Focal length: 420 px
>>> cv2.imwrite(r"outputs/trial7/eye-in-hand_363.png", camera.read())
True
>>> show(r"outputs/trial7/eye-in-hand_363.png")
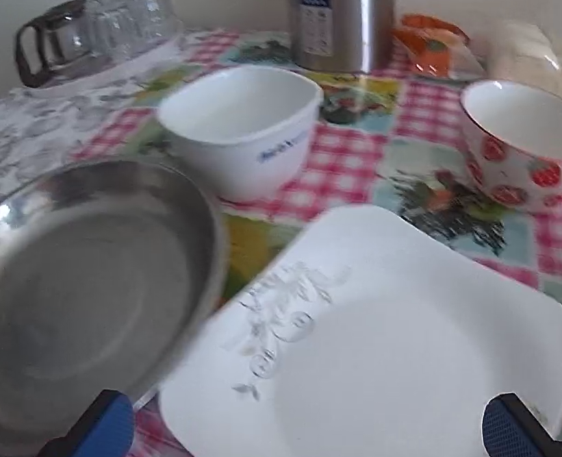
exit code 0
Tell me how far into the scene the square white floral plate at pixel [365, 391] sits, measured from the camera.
7.4 inches
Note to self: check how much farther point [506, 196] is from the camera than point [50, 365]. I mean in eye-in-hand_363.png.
1.9 inches
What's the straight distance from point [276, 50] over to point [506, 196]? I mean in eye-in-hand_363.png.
14.8 inches
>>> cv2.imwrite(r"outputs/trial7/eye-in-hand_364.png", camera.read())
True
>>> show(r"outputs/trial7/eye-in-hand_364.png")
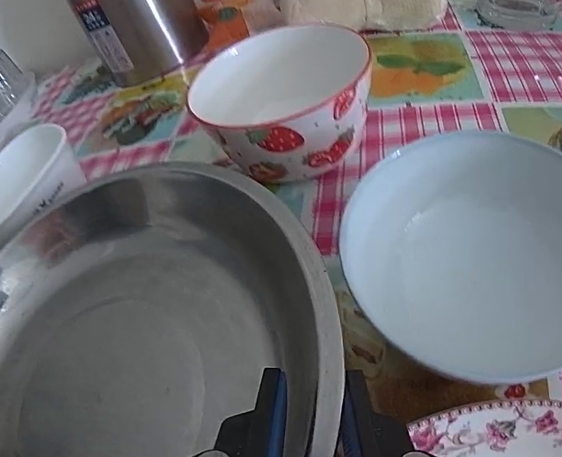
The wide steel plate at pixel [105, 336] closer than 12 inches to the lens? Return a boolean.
True
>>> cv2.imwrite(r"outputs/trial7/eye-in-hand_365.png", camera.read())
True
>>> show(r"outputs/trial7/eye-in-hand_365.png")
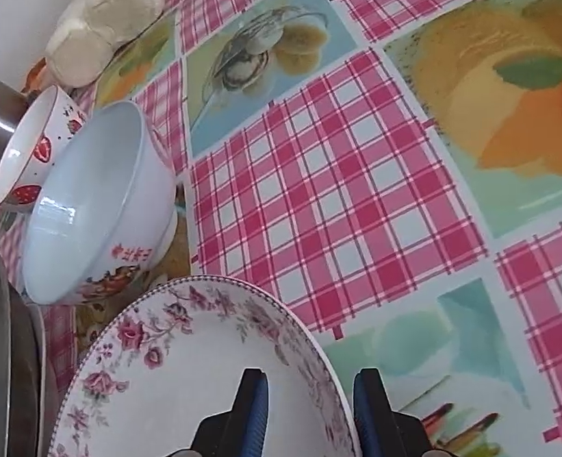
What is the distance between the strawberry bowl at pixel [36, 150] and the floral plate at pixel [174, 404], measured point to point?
8.3 inches
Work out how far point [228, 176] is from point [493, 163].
5.2 inches
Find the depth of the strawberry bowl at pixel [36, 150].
10.4 inches
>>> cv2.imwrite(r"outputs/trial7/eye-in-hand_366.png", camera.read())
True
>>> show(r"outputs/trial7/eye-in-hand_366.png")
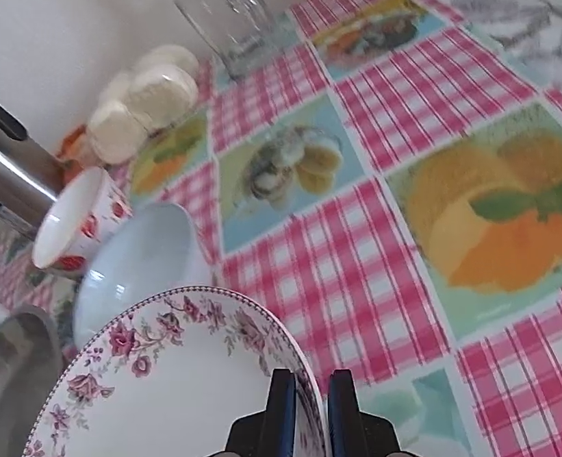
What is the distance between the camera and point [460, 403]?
6.3 inches
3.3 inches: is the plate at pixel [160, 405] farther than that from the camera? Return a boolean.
True
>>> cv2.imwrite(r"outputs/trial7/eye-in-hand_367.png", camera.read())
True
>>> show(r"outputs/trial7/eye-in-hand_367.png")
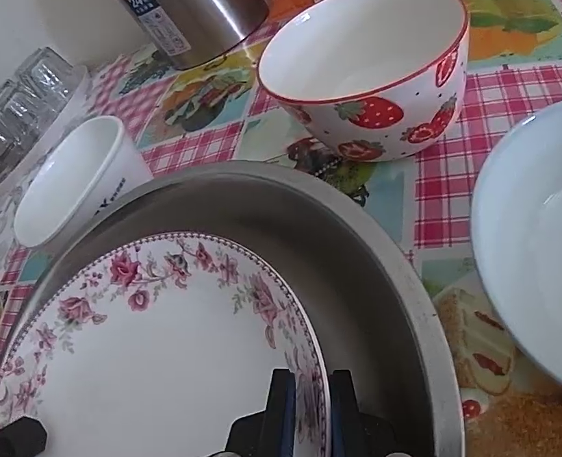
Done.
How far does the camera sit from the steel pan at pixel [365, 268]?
4.8 inches
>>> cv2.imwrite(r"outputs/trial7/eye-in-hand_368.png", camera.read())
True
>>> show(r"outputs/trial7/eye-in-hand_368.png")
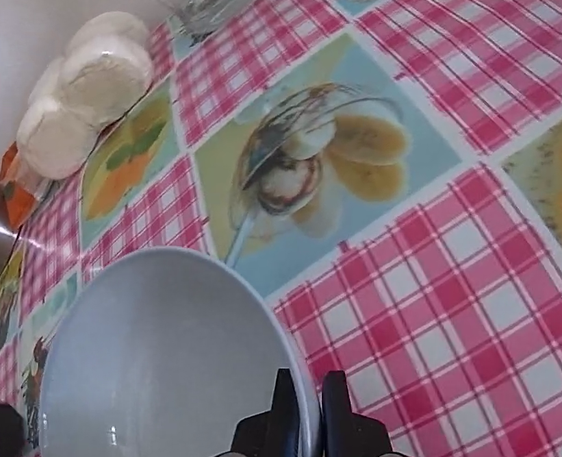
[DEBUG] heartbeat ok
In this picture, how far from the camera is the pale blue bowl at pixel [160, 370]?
6.0 inches
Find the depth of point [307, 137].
7.7 inches
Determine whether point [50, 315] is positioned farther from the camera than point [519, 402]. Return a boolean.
True
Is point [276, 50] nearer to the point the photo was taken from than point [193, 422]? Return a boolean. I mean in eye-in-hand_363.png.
False
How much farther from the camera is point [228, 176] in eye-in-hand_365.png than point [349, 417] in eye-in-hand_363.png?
1.5 inches
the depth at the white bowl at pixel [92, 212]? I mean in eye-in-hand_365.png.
9.4 inches
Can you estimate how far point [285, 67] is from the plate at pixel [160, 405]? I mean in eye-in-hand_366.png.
13.8 inches
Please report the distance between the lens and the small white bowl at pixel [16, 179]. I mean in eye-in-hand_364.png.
12.6 inches
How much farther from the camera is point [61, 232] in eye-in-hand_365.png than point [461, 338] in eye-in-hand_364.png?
3.3 inches
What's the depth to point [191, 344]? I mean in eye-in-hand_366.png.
6.8 inches
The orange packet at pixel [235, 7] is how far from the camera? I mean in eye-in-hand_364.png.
15.1 inches
